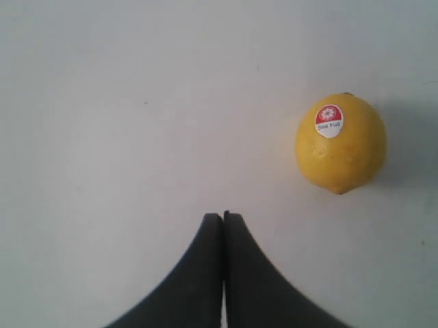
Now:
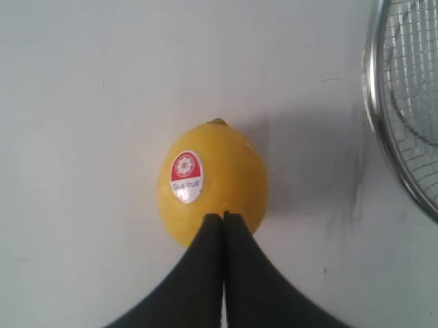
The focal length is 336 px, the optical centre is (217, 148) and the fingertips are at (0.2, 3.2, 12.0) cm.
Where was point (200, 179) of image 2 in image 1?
[341, 122]
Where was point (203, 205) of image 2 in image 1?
[341, 140]
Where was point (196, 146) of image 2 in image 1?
[336, 102]
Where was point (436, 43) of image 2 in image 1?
out of view
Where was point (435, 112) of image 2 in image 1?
out of view
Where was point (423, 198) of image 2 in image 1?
out of view
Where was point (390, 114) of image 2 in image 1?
out of view
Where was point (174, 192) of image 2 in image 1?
[319, 131]
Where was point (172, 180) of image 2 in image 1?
[316, 123]
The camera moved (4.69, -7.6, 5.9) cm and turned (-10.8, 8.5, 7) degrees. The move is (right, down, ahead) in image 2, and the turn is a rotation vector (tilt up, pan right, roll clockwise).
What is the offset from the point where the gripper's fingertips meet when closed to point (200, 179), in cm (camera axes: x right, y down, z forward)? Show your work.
Match in image 1: (341, 122)
Lens distortion: small
Without the rotation = (341, 122) rotated by (10.8, -8.5, -7) degrees = (282, 47)
Parallax in y = 47 - 179 = -132 px
Pixels from centre = 47 - 148 = -101 px
Depth = (focal length * move down - pixels from centre * move ahead) / parallax = (336 * (-7.6) - (-101) * 5.9) / (-132) = (-2553.6 - (-595.9)) / (-132) = -1957.7 / (-132) = 14.8 cm
Right of the camera = (x - centre x) * depth / focal length = (200 - 217) * 14.8 / 336 = -0.7 cm
Down from the camera = (y - centre y) * depth / focal length = (179 - 148) * 14.8 / 336 = 1.4 cm
Offset = (right, down, depth) - fingertips = (-0.7, 1.4, 14.8) - (0.2, 3.2, 12.0) = (-0.9, -1.8, 2.8) cm
Between the fingers? no
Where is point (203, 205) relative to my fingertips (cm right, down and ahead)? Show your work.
Match in image 1: (341, 140)
Lens distortion: small
Without the rotation = (341, 140) rotated by (10.8, -8.5, -7) degrees = (284, 65)
Parallax in y = 65 - 205 = -140 px
Pixels from centre = 65 - 148 = -83 px
Depth = (focal length * move down - pixels from centre * move ahead) / parallax = (336 * (-7.6) - (-83) * 5.9) / (-140) = (-2553.6 - (-489.7)) / (-140) = -2063.9 / (-140) = 14.7 cm
Right of the camera = (x - centre x) * depth / focal length = (203 - 217) * 14.7 / 336 = -0.6 cm
Down from the camera = (y - centre y) * depth / focal length = (205 - 148) * 14.7 / 336 = 2.5 cm
Offset = (right, down, depth) - fingertips = (-0.6, 2.5, 14.7) - (0.2, 3.2, 12.0) = (-0.8, -0.7, 2.7) cm
Between the fingers? no
